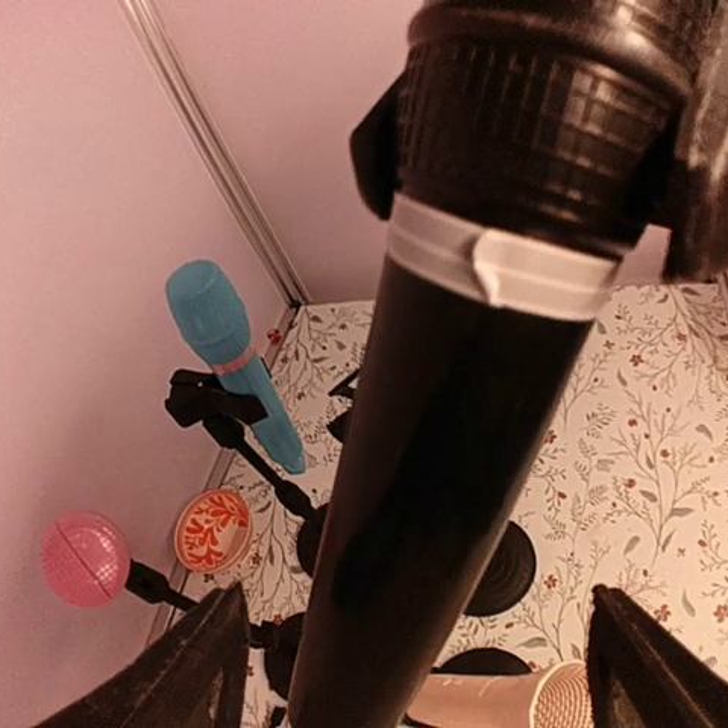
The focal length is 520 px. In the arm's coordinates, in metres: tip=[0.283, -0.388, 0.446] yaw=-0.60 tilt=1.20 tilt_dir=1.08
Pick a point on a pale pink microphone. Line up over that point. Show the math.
Pale pink microphone: at (548, 698)
Where the gripper would land: (415, 619)
Offset right in the picture ≈ 0.020 m
Offset up in the picture ≈ -0.009 m
Picture right, in the arm's axes = (cos(yaw), sin(yaw)) = (cos(-0.60), sin(-0.60)) = (0.825, -0.565)
Picture up, in the arm's axes = (-sin(yaw), cos(yaw)) = (0.565, 0.825)
Move = offset right × picture right + offset up × picture up = 0.020 × (0.825, -0.565) + (-0.009) × (0.565, 0.825) = (0.011, -0.019) m
Target = tip + move = (0.283, -0.388) + (0.011, -0.019) = (0.294, -0.407) m
Distance to move = √(0.011² + (-0.019)²) = 0.022 m
Lined up before the move (within 0.02 m)? 0.022 ≥ 0.02, so no
